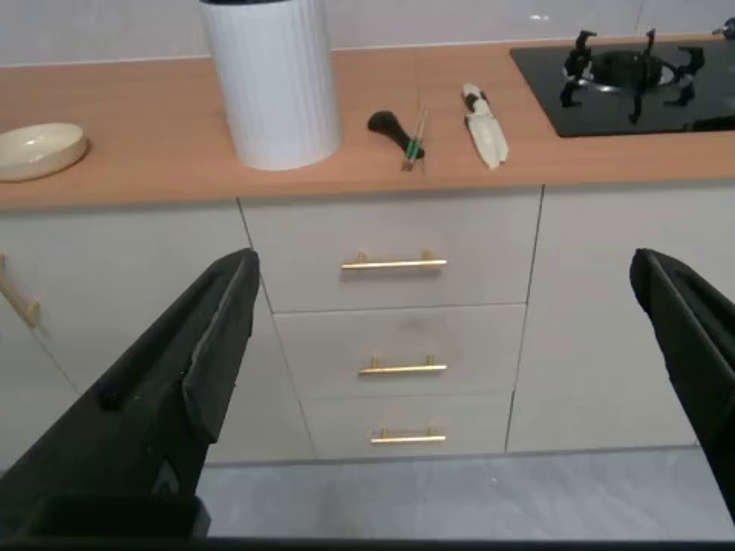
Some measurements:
Input: Does the drawers seen at x=394, y=230 appear deeper in the image than the spot at pixel x=538, y=432?
Output: No.
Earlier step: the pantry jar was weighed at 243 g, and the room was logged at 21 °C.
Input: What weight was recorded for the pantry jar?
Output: 243 g
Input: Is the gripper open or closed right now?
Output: It's open.
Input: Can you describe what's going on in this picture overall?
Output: This is a kitchen seen from above, with a wood-look surface running along the wall and pale fronts with gold handles below it. On top are a cream bowl, a tall white ribbed container, a few small items and a black gas hob. Two dark gripper fingers reach in from the sides.
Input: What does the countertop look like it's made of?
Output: Wood or wood-effect laminate.
Input: distance between the drawers seen at x=394, y=230 and the spot at pixel x=616, y=489 (cm)?
Output: The straight-line distance between the drawers seen at x=394, y=230 and the spot at pixel x=616, y=489 is 81.0 cm.
Input: When you look at this photo, can you tell me which of the two, the spot at pixel x=241, y=43 or the spot at pixel x=437, y=43, is positioned farther away from the camera that took it?
Output: Between the spot at pixel x=241, y=43 and the spot at pixel x=437, y=43, the one lying at greater depth is the spot at pixel x=437, y=43.
